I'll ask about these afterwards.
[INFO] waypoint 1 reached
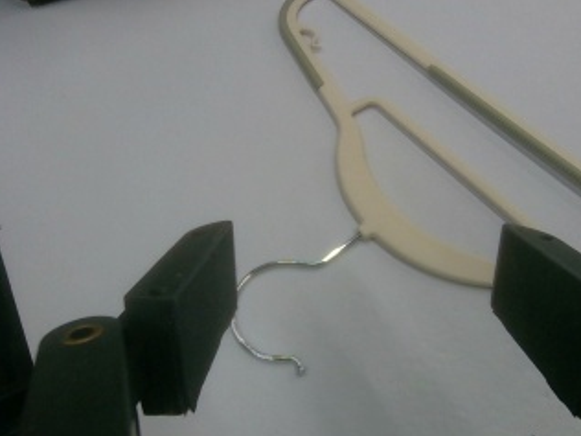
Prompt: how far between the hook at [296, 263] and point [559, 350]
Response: The Euclidean distance from the hook at [296, 263] to point [559, 350] measures 0.129 meters.

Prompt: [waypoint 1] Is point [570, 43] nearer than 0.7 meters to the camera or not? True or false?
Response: true

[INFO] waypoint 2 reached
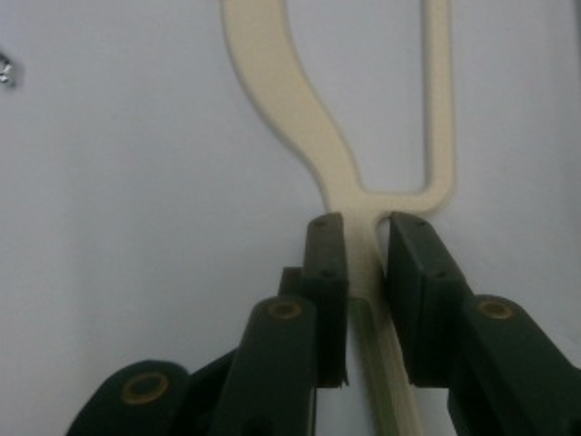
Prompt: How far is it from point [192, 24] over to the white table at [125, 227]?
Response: The 3D distance between point [192, 24] and the white table at [125, 227] comes to 0.065 meters.

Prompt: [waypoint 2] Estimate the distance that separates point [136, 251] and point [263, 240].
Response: Point [263, 240] lies at a distance from point [136, 251] of about 0.041 meters.

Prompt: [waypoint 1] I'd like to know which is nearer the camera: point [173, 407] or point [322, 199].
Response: Measured from the camera, the closer of point [173, 407] and point [322, 199] is point [173, 407].

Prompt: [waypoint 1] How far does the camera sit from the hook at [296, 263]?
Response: Measured from the camera, the hook at [296, 263] is 0.192 meters away.

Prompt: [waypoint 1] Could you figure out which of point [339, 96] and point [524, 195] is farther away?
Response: Between point [339, 96] and point [524, 195], the greater distance from the camera belongs to point [339, 96].

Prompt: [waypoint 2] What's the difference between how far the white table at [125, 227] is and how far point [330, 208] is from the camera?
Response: The offset in depth of the white table at [125, 227] relative to point [330, 208] is 0.022 meters.

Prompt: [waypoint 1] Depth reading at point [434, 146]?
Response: The scene depth at point [434, 146] is 0.228 meters.

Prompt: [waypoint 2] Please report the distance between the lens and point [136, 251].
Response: Relative to the camera, point [136, 251] sits at a depth of 0.116 meters.

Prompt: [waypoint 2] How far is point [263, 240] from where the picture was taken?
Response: The distance between the lens and point [263, 240] is 0.097 meters.

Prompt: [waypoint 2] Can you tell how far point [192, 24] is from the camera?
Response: Point [192, 24] sits 0.127 meters from the camera.

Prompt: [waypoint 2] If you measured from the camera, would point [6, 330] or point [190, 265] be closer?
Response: Looking at point [6, 330] and point [190, 265], what sits nearer the lens is point [190, 265].

